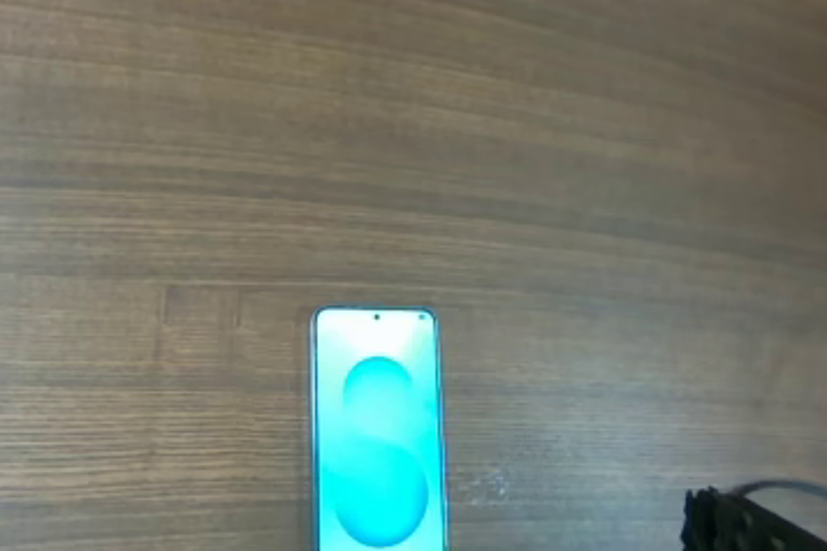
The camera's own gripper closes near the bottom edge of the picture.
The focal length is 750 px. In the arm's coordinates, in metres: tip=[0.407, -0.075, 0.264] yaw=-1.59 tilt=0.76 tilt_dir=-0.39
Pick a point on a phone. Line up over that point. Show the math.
Phone: pixel (376, 343)
Where the gripper would land: (149, 464)
Gap right in the picture ≈ 0.110 m
Gap up in the picture ≈ 0.062 m
Picture right, in the arm's axes = (cos(yaw), sin(yaw)) = (cos(-1.59), sin(-1.59)) = (-0.019, -1.000)
Picture up, in the arm's axes = (-sin(yaw), cos(yaw)) = (1.000, -0.019)
Move = gap right * picture right + gap up * picture up = 0.110 * (-0.019, -1.000) + 0.062 * (1.000, -0.019) = (0.060, -0.111) m
Goal = tip + move = (0.407, -0.075) + (0.060, -0.111) = (0.467, -0.186) m
Length of the move = sqrt(0.060^2 + (-0.111)^2) = 0.126 m
Lined up before moving (within 0.02 m)? 0.126 >= 0.02, so no
